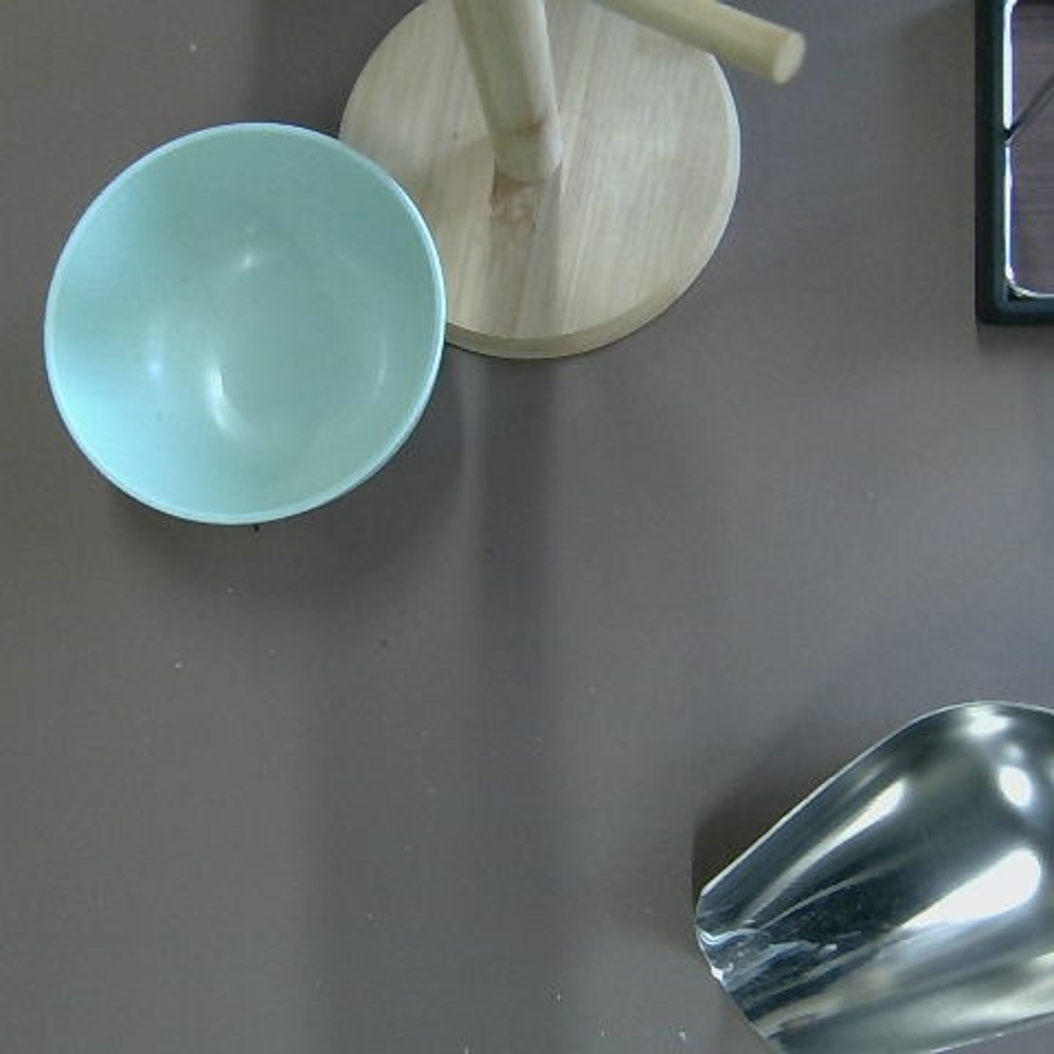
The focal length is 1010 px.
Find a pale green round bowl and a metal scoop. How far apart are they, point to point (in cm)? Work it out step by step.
Pale green round bowl: pixel (249, 297), depth ≈ 37.7 cm
Metal scoop: pixel (980, 877), depth ≈ 31.9 cm
Difference in the image plane ≈ 31.3 cm
Depth difference = 37.7 - 31.9 = 5.8 cm
Total distance = √(difference in the image plane² + depth difference²) = √(31.3² + 5.8²) = 31.8 cm
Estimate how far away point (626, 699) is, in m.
0.361
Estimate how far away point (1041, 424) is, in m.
0.356
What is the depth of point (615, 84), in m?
0.373
